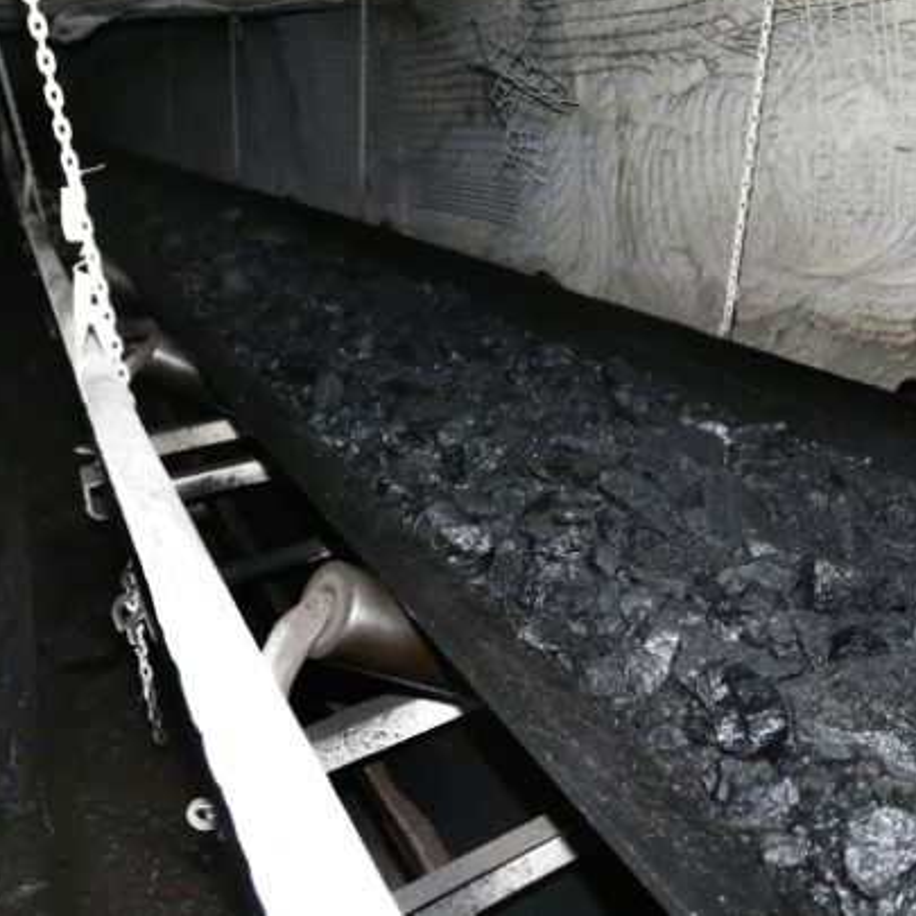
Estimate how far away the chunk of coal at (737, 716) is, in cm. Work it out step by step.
Opposite edges: (684, 716), (790, 716)
Actual span ≈ 17.1 cm
Span in pixels = 790 − 684 = 106 px
Focal length ≈ 750 px
Distance = focal length × actual span / span in pixels = 750 × 17.1 / 106 = 121.0 cm
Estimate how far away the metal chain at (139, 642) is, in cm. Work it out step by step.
Opposite edges: (120, 575), (164, 741)
Actual span ≈ 36.0 cm
Span in pixels = √((164 − 120)² + (741 − 575)²) = 172 px
Distance = focal length × actual span / span in pixels = 750 × 36.0 / 172 = 157.0 cm
